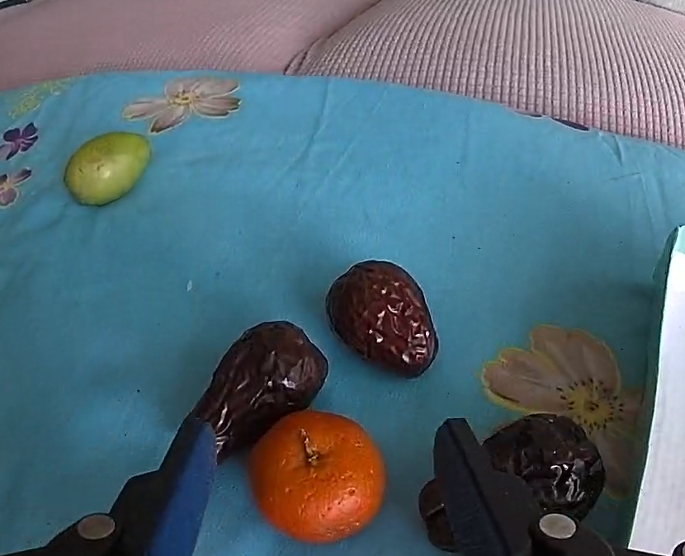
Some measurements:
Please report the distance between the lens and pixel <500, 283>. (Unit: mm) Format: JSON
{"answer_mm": 206}
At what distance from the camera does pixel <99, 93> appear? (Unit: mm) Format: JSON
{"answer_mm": 354}
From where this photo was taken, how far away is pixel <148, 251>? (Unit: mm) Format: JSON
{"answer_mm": 230}
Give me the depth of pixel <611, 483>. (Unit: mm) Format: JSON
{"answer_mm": 142}
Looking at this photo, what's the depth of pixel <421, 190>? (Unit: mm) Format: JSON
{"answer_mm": 248}
